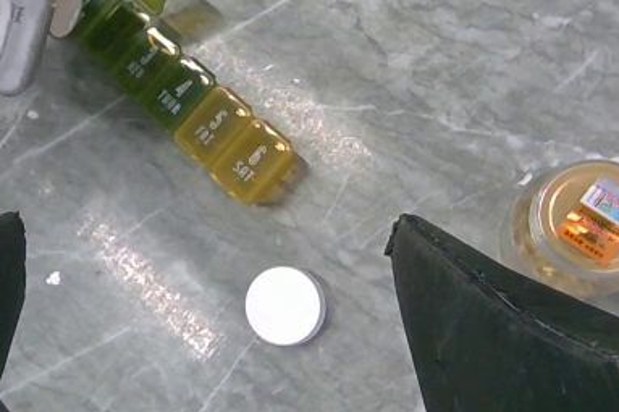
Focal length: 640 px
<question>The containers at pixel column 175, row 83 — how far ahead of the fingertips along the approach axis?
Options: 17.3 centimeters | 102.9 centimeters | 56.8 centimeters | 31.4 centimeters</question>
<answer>17.3 centimeters</answer>
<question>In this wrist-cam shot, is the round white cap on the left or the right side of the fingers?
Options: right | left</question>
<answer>right</answer>
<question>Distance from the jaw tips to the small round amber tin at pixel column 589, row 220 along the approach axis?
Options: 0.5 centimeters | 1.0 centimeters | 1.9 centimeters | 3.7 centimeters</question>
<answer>3.7 centimeters</answer>
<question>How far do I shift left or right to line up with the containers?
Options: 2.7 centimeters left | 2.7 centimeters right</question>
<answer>2.7 centimeters left</answer>
